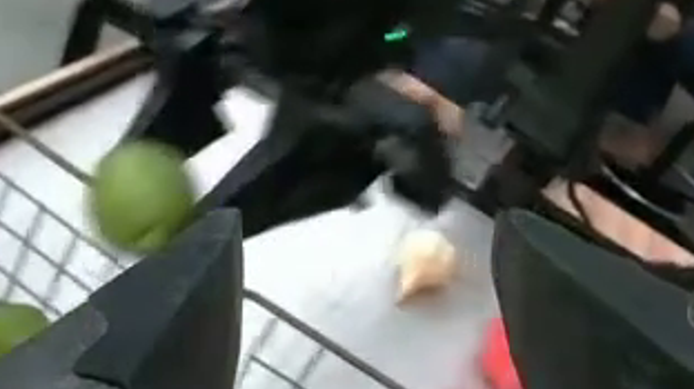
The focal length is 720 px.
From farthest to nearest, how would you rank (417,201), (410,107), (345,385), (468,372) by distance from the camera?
1. (468,372)
2. (345,385)
3. (417,201)
4. (410,107)

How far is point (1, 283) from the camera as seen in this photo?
461mm

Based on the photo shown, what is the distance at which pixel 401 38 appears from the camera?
1.010 feet

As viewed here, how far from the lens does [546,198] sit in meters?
0.81

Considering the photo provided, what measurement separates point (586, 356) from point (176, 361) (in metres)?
0.04

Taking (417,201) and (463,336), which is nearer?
(417,201)

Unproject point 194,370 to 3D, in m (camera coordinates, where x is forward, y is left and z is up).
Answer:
(0.078, 0.016, -0.019)

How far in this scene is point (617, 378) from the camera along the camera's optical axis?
7.5cm

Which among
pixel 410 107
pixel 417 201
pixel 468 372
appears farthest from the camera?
pixel 468 372

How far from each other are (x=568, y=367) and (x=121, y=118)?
58.6cm

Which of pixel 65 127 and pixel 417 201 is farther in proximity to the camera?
pixel 65 127

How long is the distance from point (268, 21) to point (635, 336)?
25.1 centimetres

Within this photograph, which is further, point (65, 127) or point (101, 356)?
point (65, 127)

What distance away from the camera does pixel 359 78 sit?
293 mm

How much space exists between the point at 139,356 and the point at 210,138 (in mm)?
279

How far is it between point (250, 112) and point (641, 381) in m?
0.67

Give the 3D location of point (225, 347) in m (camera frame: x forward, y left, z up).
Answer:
(0.093, 0.015, -0.019)

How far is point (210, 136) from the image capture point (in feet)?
1.10

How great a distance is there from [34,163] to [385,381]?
32.8cm

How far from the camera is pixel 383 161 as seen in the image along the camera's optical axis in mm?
284

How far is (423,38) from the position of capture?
319 mm

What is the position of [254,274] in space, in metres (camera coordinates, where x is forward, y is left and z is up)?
(0.565, 0.072, -0.061)

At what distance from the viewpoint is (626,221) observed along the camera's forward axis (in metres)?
0.88
